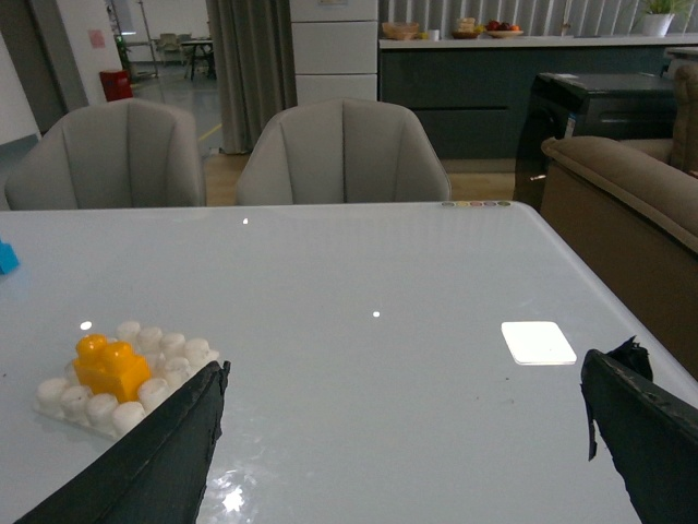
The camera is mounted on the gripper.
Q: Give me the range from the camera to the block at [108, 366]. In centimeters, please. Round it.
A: 40 centimeters
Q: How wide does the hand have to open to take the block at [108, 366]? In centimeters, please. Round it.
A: 7 centimeters
